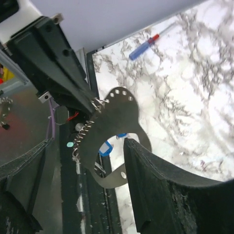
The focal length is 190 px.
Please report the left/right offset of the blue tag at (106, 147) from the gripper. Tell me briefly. It comes to 1.9 cm right.
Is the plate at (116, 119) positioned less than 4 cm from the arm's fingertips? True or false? False
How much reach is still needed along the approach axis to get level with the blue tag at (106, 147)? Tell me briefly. I'd say 4.2 cm.
